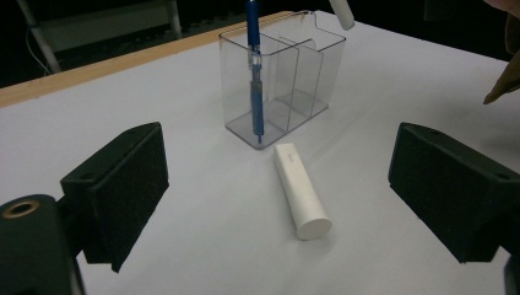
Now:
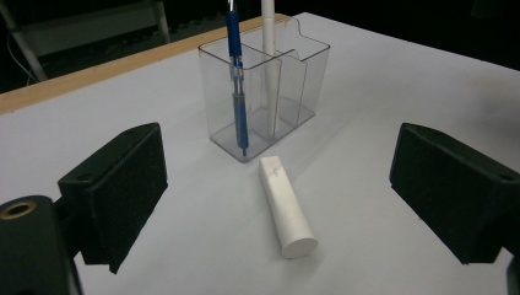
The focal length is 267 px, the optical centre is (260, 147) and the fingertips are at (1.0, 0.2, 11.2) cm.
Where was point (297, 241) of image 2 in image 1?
[311, 221]
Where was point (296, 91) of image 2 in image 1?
[311, 82]
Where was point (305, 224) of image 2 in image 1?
[320, 206]
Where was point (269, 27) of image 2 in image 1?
[287, 18]
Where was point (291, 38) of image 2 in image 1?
[307, 31]
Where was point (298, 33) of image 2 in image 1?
[314, 26]
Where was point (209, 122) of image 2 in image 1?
[225, 111]
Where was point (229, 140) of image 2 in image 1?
[245, 128]
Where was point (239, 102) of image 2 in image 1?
[257, 90]
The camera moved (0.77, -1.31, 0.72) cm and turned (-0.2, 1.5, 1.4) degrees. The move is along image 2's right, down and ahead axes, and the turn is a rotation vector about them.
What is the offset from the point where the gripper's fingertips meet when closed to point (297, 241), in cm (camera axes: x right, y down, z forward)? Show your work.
Match in image 1: (311, 221)
Lens distortion: small
Without the rotation = (311, 221) rotated by (0.2, -1.5, -1.4) degrees = (306, 218)
Parallax in y = 218 - 241 = -23 px
Pixels from centre = 218 - 147 = 71 px
Depth = (focal length * move down - pixels from centre * move ahead) / parallax = (267 * (-1.31) - 71 * 0.72) / (-23) = (-349.77 - 51.12) / (-23) = -400.89 / (-23) = 17.4 cm
Right of the camera = (x - centre x) * depth / focal length = (297 - 260) * 17.4 / 267 = 2.4 cm
Down from the camera = (y - centre y) * depth / focal length = (241 - 147) * 17.4 / 267 = 6.1 cm
From the fingertips = (right, down, depth) - fingertips = (2.4, 6.1, 17.4) - (1.0, 0.2, 11.2) = (1.4, 5.9, 6.2) cm
If I closed now, would that point be between the fingertips? no
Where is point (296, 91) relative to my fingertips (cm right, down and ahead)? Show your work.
Match in image 1: (311, 82)
Lens distortion: small
Without the rotation = (311, 82) rotated by (0.2, -1.5, -1.4) degrees = (302, 80)
Parallax in y = 80 - 91 = -11 px
Pixels from centre = 80 - 147 = -67 px
Depth = (focal length * move down - pixels from centre * move ahead) / parallax = (267 * (-1.31) - (-67) * 0.72) / (-11) = (-349.77 - (-48.24)) / (-11) = -301.53 / (-11) = 27.4 cm
Right of the camera = (x - centre x) * depth / focal length = (296 - 260) * 27.4 / 267 = 3.7 cm
Down from the camera = (y - centre y) * depth / focal length = (91 - 147) * 27.4 / 267 = -5.7 cm
From the fingertips = (right, down, depth) - fingertips = (3.7, -5.7, 27.4) - (1.0, 0.2, 11.2) = (2.7, -5.9, 16.2) cm
If I closed now, would that point be between the fingertips? no
